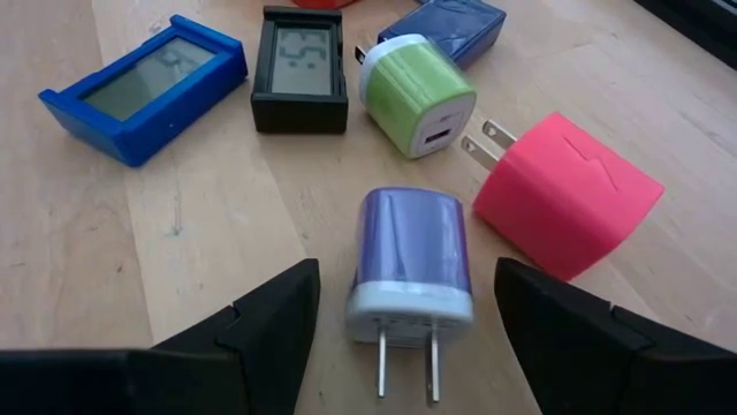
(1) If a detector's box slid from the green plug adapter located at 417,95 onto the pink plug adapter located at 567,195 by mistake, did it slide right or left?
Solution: right
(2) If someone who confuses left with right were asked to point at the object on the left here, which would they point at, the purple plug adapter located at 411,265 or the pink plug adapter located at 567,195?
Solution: the pink plug adapter
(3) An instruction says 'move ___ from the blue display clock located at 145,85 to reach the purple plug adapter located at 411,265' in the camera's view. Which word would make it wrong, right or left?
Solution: left
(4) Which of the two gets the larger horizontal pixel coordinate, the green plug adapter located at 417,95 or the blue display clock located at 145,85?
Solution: the green plug adapter
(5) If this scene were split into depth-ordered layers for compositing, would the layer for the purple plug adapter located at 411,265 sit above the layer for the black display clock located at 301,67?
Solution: yes
